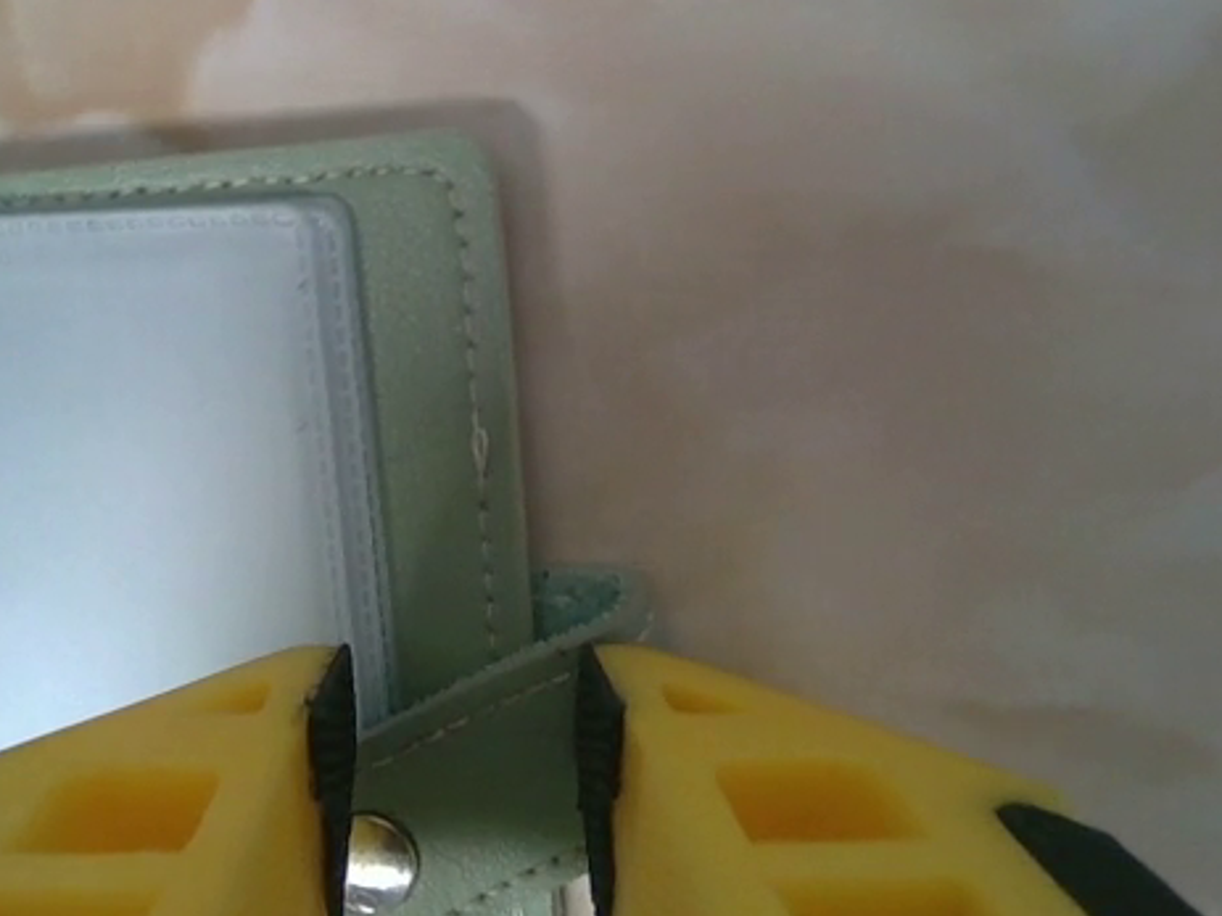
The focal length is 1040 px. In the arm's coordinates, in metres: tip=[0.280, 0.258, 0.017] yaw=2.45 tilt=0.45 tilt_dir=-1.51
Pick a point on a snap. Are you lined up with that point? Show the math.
Snap: at (384, 853)
Where the gripper would land: (477, 683)
Offset right in the image ≈ -0.009 m
Offset up in the image ≈ -0.016 m
Image right, in the arm's axes = (cos(yaw), sin(yaw)) = (cos(2.45), sin(2.45)) = (-0.770, 0.638)
Image up, in the arm's axes = (-sin(yaw), cos(yaw)) = (-0.638, -0.770)
Move = offset right × image right + offset up × image up = -0.009 × (-0.770, 0.638) + (-0.016) × (-0.638, -0.770) = (0.017, 0.007) m
Target = tip + move = (0.280, 0.258) + (0.017, 0.007) = (0.297, 0.265) m
Distance to move = √(0.017² + 0.007²) = 0.018 m
Lined up (within 0.02 m)? 0.018 < 0.02, so yes
